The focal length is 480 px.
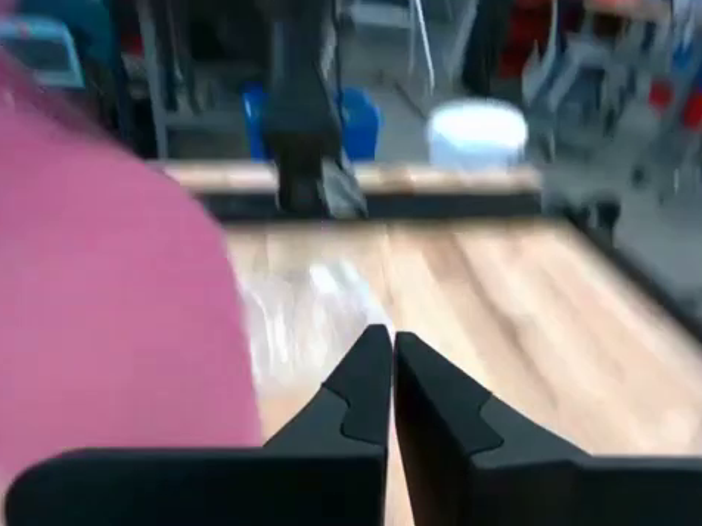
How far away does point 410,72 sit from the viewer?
14.152 feet

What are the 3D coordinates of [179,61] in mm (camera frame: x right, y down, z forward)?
(-880, -1034, 2424)

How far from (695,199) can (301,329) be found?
303.9 centimetres

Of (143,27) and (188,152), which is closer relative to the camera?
(143,27)

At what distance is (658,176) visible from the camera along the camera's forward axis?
2.976 meters

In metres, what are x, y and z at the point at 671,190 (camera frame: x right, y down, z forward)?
(1.882, -0.424, 2.789)

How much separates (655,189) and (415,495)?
336.8cm

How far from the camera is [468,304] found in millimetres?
483

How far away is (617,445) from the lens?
35.3 centimetres

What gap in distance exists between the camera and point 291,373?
1.270 feet

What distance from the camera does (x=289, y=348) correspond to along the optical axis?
41.1cm

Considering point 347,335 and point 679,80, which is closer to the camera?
point 347,335

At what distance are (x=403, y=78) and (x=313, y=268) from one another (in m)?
4.039

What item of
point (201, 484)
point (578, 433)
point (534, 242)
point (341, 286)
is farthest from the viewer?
point (534, 242)

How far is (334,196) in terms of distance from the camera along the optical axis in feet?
1.957

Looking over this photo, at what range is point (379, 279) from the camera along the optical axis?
1.668ft

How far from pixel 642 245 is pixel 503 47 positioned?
77.63 inches

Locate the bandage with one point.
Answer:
[34, 292]
